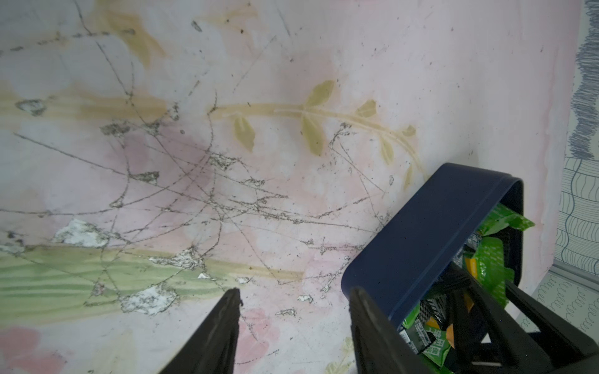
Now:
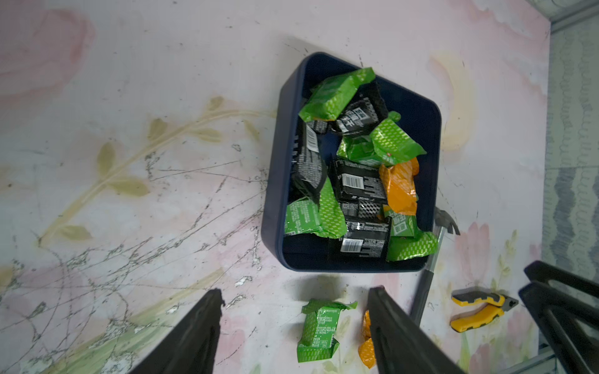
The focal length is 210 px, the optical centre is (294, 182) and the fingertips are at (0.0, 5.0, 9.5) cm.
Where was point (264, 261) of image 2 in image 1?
[330, 294]
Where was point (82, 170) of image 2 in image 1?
[299, 83]
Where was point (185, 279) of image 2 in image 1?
[274, 259]
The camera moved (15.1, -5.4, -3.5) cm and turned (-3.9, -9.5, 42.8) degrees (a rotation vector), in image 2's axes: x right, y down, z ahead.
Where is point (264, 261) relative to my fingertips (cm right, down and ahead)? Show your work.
Match in image 1: (330, 294)
Lens distortion: small
With the camera's turn undone = (330, 294) rotated by (3.9, 9.5, -42.8) degrees = (429, 216)
Disparity in x = 429 - 264 = 165 px
Pixels from centre = 429 - 294 = 135 px
Depth = (focal length * move right - pixels from centre * move ahead) / disparity = (210 * 15.1 - 135 * (-3.5)) / 165 = (3171 - (-472.5)) / 165 = 3643.5 / 165 = 22.1 cm
Right of the camera: about -3.2 cm
Down from the camera: about 7.9 cm
Offset = (right, down, depth) - fingertips = (-3.2, 7.9, 22.1) - (0.0, 5.0, 9.5) = (-3.2, 2.9, 12.6) cm
Would the fingertips close on that exact spot? no
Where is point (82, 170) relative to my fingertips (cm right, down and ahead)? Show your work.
Match in image 1: (299, 83)
Lens distortion: small
With the camera's turn undone = (299, 83) rotated by (3.9, 9.5, -42.8) degrees = (256, 79)
Disparity in x = 256 - 82 = 174 px
Pixels from centre = 256 - 294 = -38 px
Depth = (focal length * move right - pixels from centre * move ahead) / disparity = (210 * 15.1 - (-38) * (-3.5)) / 174 = (3171 - 133) / 174 = 3038 / 174 = 17.5 cm
Right of the camera = (x - centre x) * depth / focal length = (82 - 294) * 17.5 / 210 = -17.7 cm
Down from the camera = (y - centre y) * depth / focal length = (170 - 182) * 17.5 / 210 = -1.0 cm
Offset = (right, down, depth) - fingertips = (-17.7, -1.0, 17.5) - (0.0, 5.0, 9.5) = (-17.7, -6.0, 8.0) cm
Would the fingertips close on that exact spot? no
